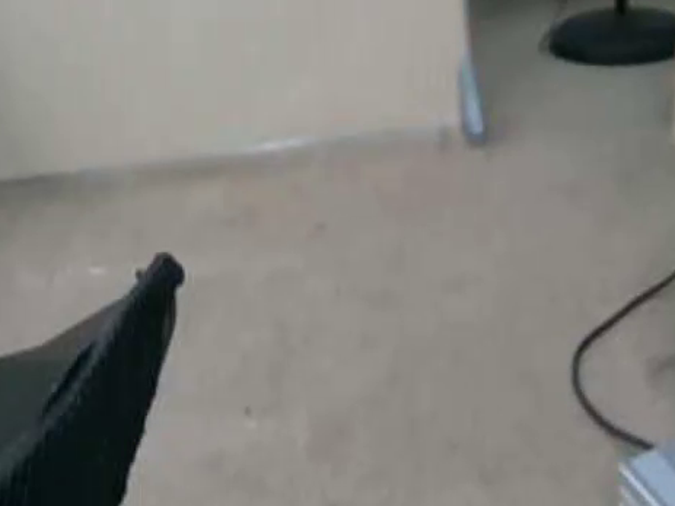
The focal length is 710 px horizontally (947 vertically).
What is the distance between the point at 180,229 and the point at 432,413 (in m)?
0.690

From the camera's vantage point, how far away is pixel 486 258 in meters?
1.089

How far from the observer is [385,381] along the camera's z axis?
0.883m

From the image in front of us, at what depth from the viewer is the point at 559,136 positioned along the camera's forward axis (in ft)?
4.766

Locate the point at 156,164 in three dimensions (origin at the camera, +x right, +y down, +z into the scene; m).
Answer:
(-0.396, -0.146, 1.663)

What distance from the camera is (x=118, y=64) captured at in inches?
63.21

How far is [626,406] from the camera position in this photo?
2.473ft

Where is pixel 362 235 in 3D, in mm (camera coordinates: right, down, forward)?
(44, -21, 1217)

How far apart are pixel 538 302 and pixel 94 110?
1082mm

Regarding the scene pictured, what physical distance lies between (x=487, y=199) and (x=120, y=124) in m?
0.842

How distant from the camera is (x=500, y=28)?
2.211 meters

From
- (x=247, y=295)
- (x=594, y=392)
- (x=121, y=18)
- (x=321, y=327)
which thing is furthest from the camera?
(x=121, y=18)

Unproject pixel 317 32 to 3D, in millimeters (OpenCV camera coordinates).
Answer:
(-39, -349, 1561)

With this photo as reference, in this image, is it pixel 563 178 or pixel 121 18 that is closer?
pixel 563 178

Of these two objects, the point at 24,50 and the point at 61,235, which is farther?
the point at 24,50

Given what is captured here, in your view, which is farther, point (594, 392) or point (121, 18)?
point (121, 18)

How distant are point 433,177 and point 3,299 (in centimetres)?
76.3

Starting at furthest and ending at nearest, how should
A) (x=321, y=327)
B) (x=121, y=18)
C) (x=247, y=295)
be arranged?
1. (x=121, y=18)
2. (x=247, y=295)
3. (x=321, y=327)

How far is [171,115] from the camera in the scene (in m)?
1.630

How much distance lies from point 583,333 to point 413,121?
78.8 cm

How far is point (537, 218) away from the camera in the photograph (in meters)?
1.171

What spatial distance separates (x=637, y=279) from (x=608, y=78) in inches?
33.85

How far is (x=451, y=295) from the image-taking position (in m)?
1.018
